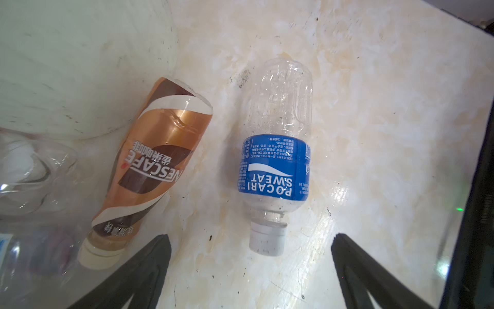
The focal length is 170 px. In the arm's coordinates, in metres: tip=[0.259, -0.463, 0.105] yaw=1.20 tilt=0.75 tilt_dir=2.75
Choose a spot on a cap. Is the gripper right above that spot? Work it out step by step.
Cap: pixel (267, 242)
Where the gripper would land: (246, 225)
Offset right in the picture ≈ 0.016 m
Offset up in the picture ≈ -0.007 m
Picture right, in the arm's axes = (cos(yaw), sin(yaw)) = (cos(1.20), sin(1.20)) = (0.362, 0.932)
Picture up, in the arm's axes = (-sin(yaw), cos(yaw)) = (-0.932, 0.362)
Move = offset right · picture right + offset up · picture up = 0.016 · (0.362, 0.932) + (-0.007) · (-0.932, 0.362) = (0.012, 0.012) m
New position = tip + move = (0.259, -0.463) + (0.012, 0.012) = (0.271, -0.451) m
Length of the move = √(0.012² + 0.012²) = 0.017 m
Lined up (within 0.02 m)? 0.017 < 0.02, so yes
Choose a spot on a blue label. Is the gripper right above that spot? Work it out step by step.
Blue label: pixel (273, 174)
Where the gripper would land: (246, 225)
Offset right in the picture ≈ 0.020 m
Offset up in the picture ≈ 0.041 m
Picture right, in the arm's axes = (cos(yaw), sin(yaw)) = (cos(1.20), sin(1.20)) = (0.362, 0.932)
Picture up, in the arm's axes = (-sin(yaw), cos(yaw)) = (-0.932, 0.362)
Move = offset right · picture right + offset up · picture up = 0.020 · (0.362, 0.932) + 0.041 · (-0.932, 0.362) = (-0.031, 0.033) m
New position = tip + move = (0.259, -0.463) + (-0.031, 0.033) = (0.228, -0.430) m
Length of the move = √((-0.031)² + 0.033²) = 0.045 m
Lined up (within 0.02 m)? 0.045 ≥ 0.02, so no
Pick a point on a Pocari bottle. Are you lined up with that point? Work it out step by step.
Pocari bottle: pixel (278, 149)
Where the gripper would land: (246, 225)
Offset right in the picture ≈ 0.024 m
Offset up in the picture ≈ 0.059 m
Picture right, in the arm's axes = (cos(yaw), sin(yaw)) = (cos(1.20), sin(1.20)) = (0.362, 0.932)
Picture up, in the arm's axes = (-sin(yaw), cos(yaw)) = (-0.932, 0.362)
Move = offset right · picture right + offset up · picture up = 0.024 · (0.362, 0.932) + 0.059 · (-0.932, 0.362) = (-0.046, 0.044) m
New position = tip + move = (0.259, -0.463) + (-0.046, 0.044) = (0.213, -0.419) m
Length of the move = √((-0.046)² + 0.044²) = 0.064 m
Lined up (within 0.02 m)? 0.064 ≥ 0.02, so no
